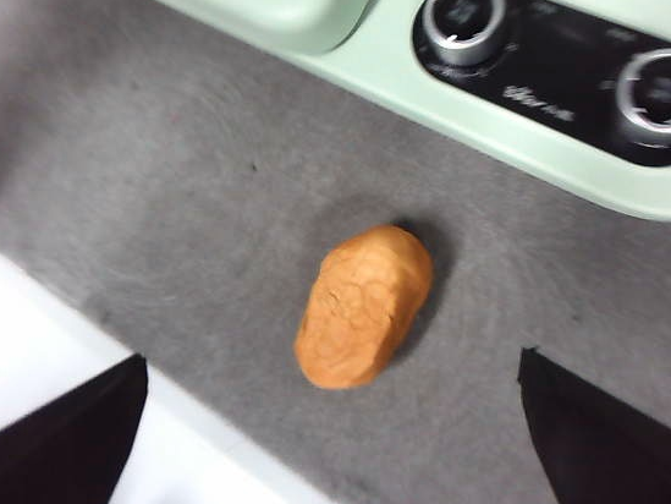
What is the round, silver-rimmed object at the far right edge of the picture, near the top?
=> It is a control dial.
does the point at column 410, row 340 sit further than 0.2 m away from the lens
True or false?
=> True
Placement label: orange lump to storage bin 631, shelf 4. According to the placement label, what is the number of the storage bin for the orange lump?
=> Bin 631
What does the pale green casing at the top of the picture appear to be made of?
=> It appears to be made of plastic.
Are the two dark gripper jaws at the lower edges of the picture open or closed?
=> Open
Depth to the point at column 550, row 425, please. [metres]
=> 0.107
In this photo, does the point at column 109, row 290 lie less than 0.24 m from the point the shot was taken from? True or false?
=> False
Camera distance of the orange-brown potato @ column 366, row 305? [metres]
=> 0.266
